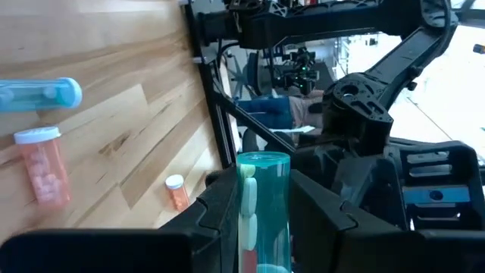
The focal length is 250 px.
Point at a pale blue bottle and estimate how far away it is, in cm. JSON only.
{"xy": [38, 95], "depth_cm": 19.1}
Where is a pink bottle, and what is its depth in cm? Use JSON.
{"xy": [42, 171], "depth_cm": 19.6}
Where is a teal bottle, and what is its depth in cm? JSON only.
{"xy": [264, 205], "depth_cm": 9.1}
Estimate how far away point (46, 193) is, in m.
0.203
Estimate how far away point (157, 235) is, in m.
0.035
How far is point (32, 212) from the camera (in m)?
0.196
